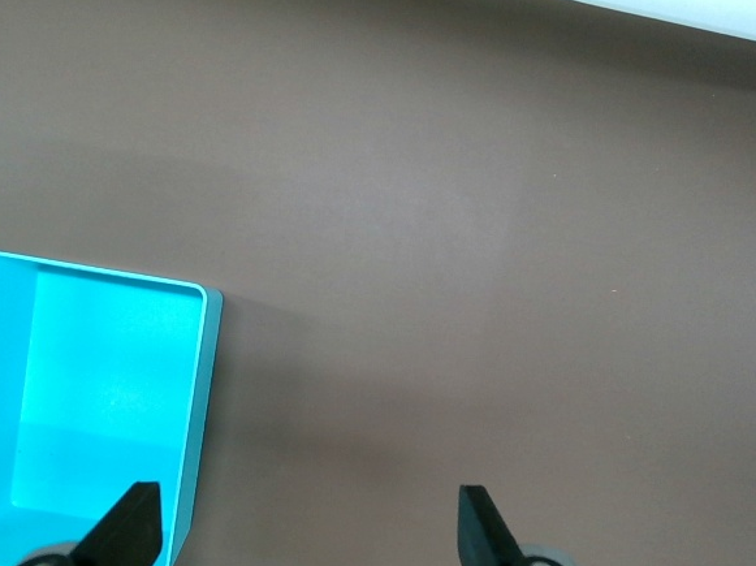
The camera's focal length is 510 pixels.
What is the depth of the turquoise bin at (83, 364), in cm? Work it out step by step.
Actual span: about 31.9 cm
Edge pixels: (56, 543), (96, 268)
Apparent span = sqrt((96 - 56)^2 + (543 - 268)^2) = 278 px
Depth = focal length * actual span / apparent span = 510 * 31.9 / 278 = 58.5 cm
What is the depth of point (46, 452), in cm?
60.9
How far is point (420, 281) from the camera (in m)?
0.59
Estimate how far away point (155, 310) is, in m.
0.60
